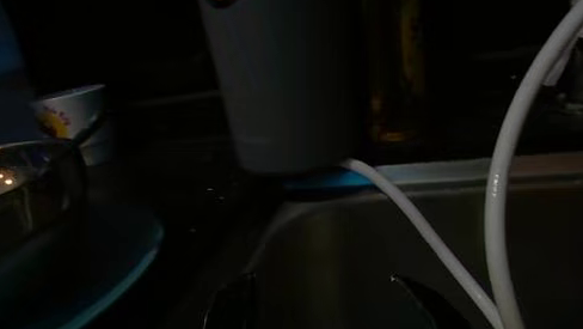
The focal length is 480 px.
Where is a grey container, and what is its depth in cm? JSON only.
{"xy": [280, 31], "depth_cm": 36.0}
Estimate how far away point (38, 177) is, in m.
0.23
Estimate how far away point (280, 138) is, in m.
0.40
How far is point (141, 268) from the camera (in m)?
0.25
